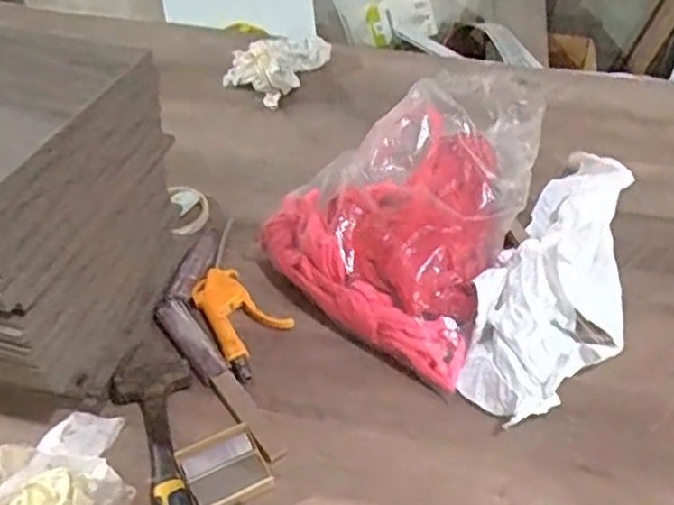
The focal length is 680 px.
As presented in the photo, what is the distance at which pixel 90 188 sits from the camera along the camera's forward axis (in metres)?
0.530

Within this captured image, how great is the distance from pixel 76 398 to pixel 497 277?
0.429m

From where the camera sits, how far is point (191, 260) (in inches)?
31.06

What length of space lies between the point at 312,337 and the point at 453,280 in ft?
0.550

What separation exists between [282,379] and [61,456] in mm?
220

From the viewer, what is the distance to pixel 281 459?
0.629m

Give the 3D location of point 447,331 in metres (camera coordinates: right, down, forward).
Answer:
(0.109, 0.078, 0.678)

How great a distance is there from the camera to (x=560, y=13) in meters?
2.043

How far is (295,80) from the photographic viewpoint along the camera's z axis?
103.5cm

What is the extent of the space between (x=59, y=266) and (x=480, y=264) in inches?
16.51

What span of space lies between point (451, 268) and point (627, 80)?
563 mm

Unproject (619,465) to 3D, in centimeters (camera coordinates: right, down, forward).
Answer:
(25.4, 19.2, 61.6)

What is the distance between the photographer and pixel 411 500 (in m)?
0.601

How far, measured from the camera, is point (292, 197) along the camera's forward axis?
775 mm

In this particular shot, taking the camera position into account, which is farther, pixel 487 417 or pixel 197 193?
pixel 197 193

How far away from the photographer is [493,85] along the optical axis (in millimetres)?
766

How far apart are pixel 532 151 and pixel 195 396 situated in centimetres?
45.9

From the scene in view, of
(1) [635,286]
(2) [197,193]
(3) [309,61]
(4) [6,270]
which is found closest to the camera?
(4) [6,270]

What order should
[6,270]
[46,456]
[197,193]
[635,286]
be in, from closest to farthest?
1. [6,270]
2. [46,456]
3. [635,286]
4. [197,193]

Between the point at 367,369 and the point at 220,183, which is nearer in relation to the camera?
the point at 367,369

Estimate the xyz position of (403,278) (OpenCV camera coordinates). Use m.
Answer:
(0.068, 0.026, 0.694)

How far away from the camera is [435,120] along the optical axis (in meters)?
0.812

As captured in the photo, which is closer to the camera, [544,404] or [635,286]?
[544,404]
